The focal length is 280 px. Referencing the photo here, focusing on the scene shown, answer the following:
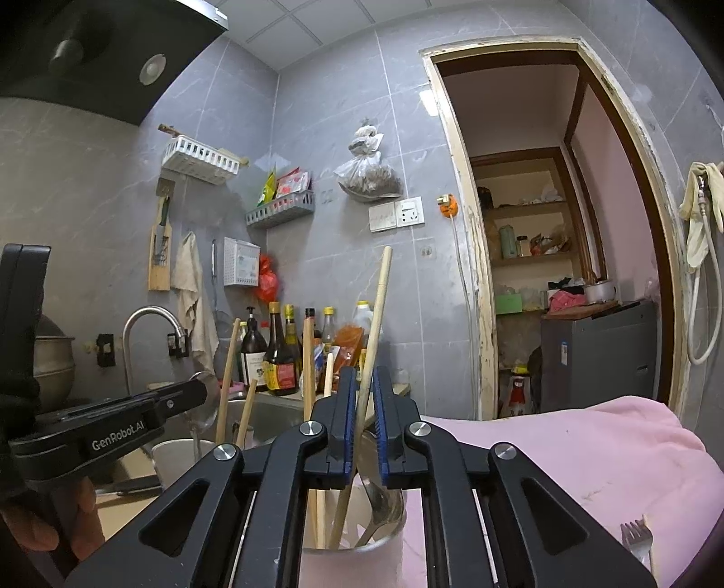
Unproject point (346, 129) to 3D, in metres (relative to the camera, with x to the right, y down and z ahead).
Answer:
(-0.047, -0.654, 0.906)

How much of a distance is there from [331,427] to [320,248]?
35.23 inches

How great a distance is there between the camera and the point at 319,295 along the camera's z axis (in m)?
0.935

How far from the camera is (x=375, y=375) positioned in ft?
0.382

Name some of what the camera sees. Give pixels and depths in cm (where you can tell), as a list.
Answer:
- long chopstick (378, 326)
- metal ladle (385, 502): 9.2 cm
- fork (636, 535)
- white cup (353, 556)
- pink cloth (565, 452): 25.1 cm

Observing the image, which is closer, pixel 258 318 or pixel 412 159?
pixel 412 159

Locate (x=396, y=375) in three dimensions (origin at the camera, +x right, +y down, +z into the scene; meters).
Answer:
(0.110, 0.218, 0.805)

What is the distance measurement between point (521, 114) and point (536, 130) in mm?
205

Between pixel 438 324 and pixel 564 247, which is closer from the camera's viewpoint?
pixel 438 324

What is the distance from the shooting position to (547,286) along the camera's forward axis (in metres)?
1.680

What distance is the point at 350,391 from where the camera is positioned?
4.02 inches

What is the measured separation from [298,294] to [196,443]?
829mm

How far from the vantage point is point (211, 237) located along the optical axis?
0.826 metres

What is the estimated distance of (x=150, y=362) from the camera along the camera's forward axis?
59.6 centimetres

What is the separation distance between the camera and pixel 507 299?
1.699m

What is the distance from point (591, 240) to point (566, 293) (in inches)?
18.34

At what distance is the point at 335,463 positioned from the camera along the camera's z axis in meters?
0.070

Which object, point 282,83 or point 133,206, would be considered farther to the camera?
point 282,83
